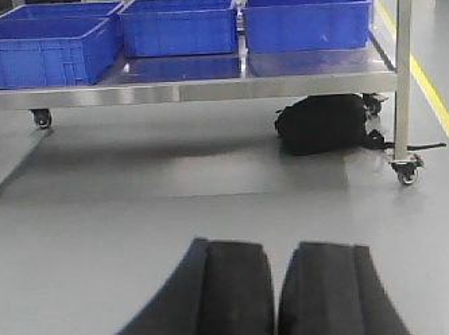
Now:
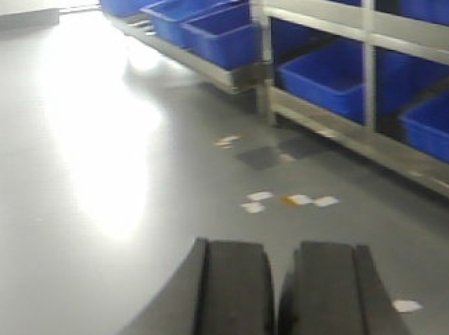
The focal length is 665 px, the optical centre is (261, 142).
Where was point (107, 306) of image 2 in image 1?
[121, 271]
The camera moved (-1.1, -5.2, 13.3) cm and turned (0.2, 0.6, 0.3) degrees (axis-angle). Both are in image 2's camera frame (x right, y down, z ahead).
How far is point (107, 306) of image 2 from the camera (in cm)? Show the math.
Same point in image 1: (121, 271)
Lens distortion: small
With the camera's turn undone = (121, 271) rotated by (-0.2, -0.6, -0.3) degrees = (114, 274)
Parallax in y = 274 - 306 = -32 px
Pixels from centre = 274 - 142 = 132 px
Depth = (focal length × move down - pixels from centre × move ahead) / parallax = (665 × (-5.2) - 132 × 13.3) / (-32) = (-3458 - 1755.6) / (-32) = -5213.6 / (-32) = 162.9 cm
